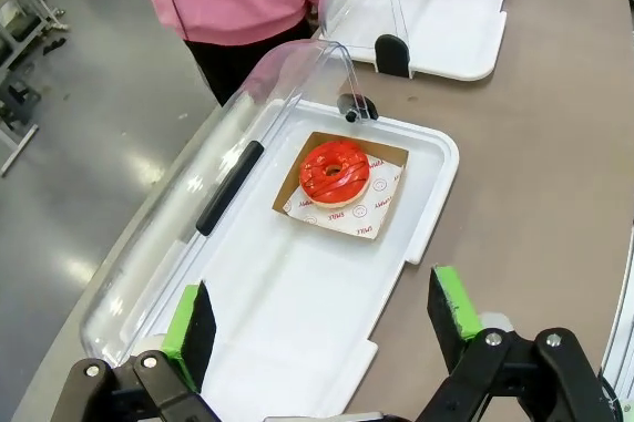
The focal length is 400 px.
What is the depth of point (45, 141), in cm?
246.4
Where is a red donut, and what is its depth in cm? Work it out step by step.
Position in the image: (335, 172)
Endpoints: (306, 192), (365, 155)
Span in the image = sqrt((365 - 306)^2 + (192 - 155)^2) = 70 px
True span ≈ 8.9 cm
Depth = focal length * true span / span in the image = 400 * 8.9 / 70 = 50.9 cm
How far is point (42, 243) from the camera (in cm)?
191.8
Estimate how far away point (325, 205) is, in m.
0.496
